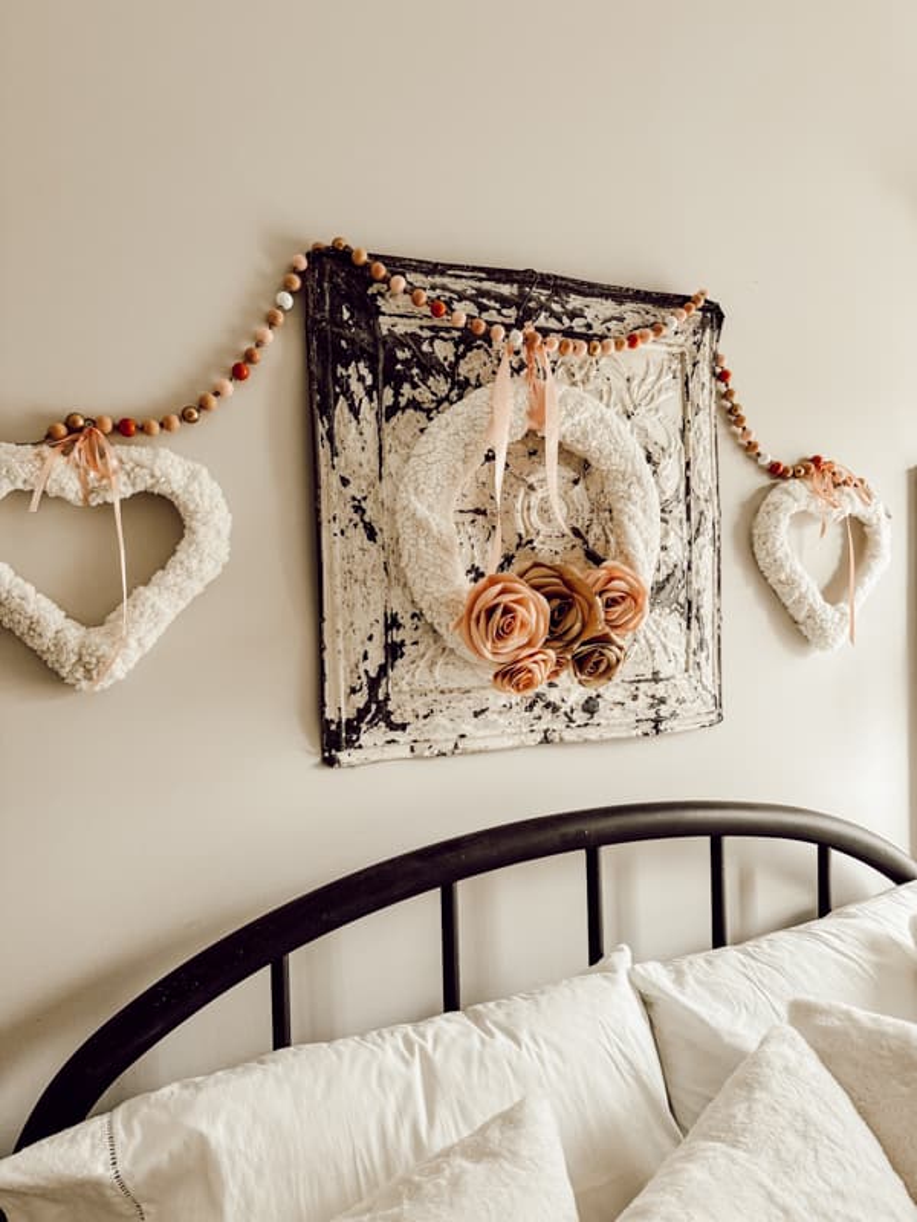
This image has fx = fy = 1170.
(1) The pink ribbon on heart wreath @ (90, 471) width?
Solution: 0.3 feet.
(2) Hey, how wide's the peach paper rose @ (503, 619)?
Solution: 0.4 feet.
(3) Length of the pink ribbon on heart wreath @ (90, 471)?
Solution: 0.9 feet.
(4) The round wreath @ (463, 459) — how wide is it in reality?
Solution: 1.2 feet.
